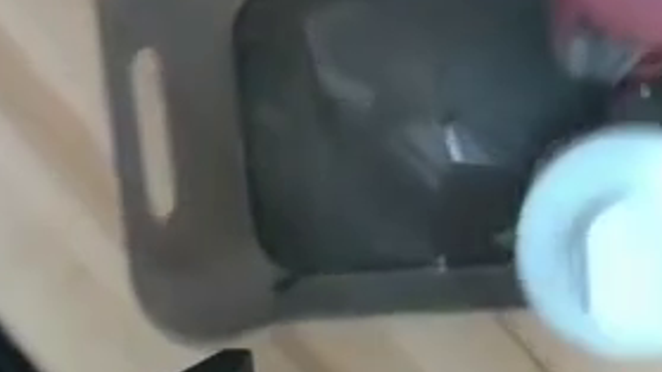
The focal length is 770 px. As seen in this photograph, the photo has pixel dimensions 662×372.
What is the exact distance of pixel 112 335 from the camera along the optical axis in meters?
0.355

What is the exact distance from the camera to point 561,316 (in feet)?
0.526

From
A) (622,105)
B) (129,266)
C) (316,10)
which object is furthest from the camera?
(129,266)

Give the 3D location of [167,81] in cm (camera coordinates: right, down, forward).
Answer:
(-6.8, -4.3, 34.4)

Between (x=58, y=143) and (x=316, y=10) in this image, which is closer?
(x=316, y=10)

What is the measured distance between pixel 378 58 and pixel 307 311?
4.27 inches

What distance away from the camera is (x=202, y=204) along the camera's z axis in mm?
339

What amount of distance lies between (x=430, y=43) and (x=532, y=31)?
40mm

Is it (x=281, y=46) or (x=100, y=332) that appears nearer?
(x=281, y=46)

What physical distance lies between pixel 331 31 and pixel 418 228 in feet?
0.283

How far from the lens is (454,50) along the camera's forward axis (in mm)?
304

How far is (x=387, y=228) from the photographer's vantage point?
1.034 feet

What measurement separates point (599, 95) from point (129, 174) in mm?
200

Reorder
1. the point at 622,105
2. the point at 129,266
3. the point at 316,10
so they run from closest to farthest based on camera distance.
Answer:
the point at 622,105, the point at 316,10, the point at 129,266

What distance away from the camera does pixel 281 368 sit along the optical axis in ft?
1.090

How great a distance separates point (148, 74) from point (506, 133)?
155 millimetres

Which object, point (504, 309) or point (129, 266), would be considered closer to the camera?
point (504, 309)

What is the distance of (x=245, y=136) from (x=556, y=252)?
7.73 inches

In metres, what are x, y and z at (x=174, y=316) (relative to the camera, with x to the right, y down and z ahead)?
(-0.067, 0.058, 0.345)

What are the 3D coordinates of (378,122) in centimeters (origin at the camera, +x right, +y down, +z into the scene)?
(2.0, -2.5, 31.4)

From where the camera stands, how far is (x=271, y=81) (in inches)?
12.89

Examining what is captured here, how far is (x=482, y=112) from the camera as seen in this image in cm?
30.2

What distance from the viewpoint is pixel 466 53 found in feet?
0.993
